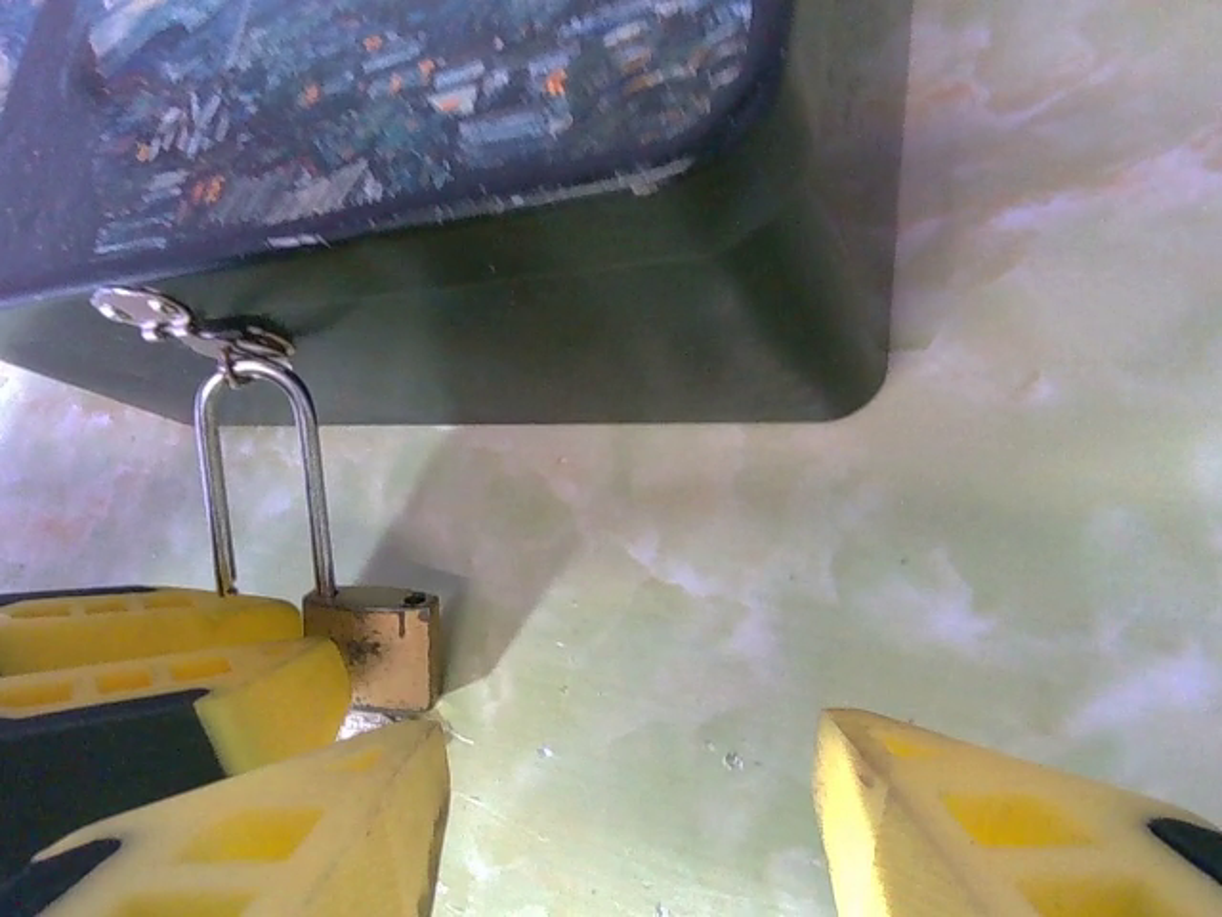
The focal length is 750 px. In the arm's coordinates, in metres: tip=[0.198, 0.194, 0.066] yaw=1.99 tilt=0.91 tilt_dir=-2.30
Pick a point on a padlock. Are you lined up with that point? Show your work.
Padlock: at (384, 629)
Where the gripper would land if lowered straight down: (770, 746)
Error right in the image ≈ -0.078 m
Error up in the image ≈ 0.026 m
Image right, in the arm's axes = (cos(yaw), sin(yaw)) = (cos(1.99), sin(1.99)) = (-0.407, 0.913)
Image up, in the arm's axes = (-sin(yaw), cos(yaw)) = (-0.913, -0.407)
Move = error right × image right + error up × image up = -0.078 × (-0.407, 0.913) + 0.026 × (-0.913, -0.407) = (0.008, -0.082) m
Goal = tip + move = (0.198, 0.194) + (0.008, -0.082) = (0.206, 0.112) m
Length of the move = √(0.008² + (-0.082)²) = 0.082 m
Lined up (within 0.02 m)? 0.082 ≥ 0.02, so no
